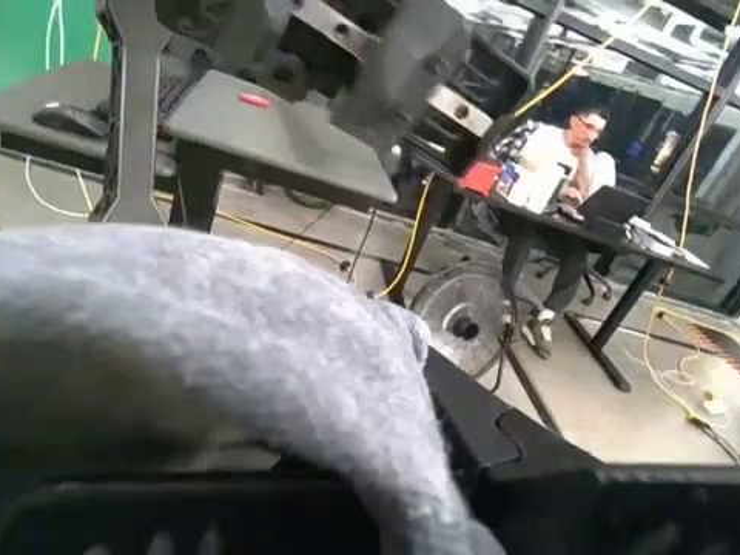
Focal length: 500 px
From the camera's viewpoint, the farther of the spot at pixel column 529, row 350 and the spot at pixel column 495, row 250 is the spot at pixel column 495, row 250.
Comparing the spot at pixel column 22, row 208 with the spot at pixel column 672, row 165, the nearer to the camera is the spot at pixel column 22, row 208.
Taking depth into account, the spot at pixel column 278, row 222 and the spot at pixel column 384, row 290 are 2.8 ft apart.
